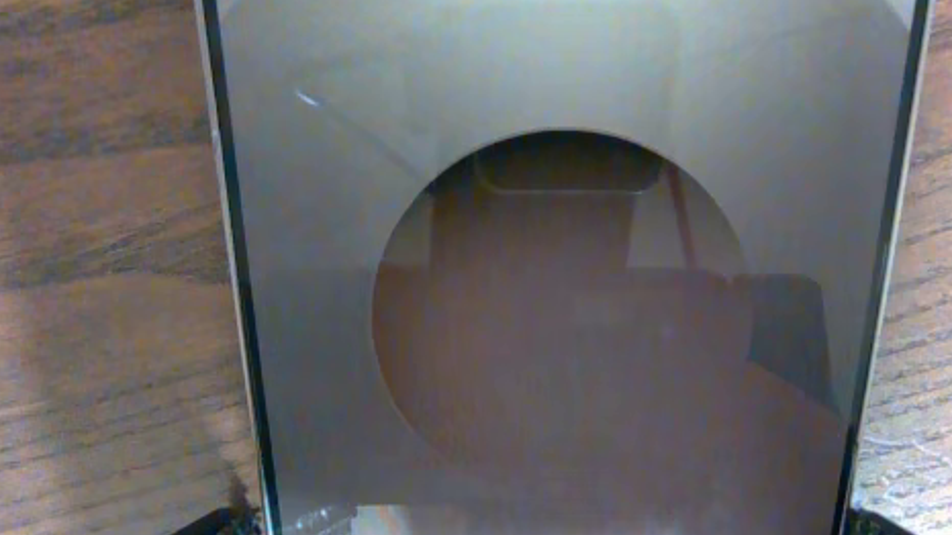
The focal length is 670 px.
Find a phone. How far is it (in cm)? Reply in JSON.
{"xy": [564, 141], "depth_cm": 8.0}
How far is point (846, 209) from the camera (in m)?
0.086
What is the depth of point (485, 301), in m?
0.086
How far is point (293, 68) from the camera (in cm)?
7.6
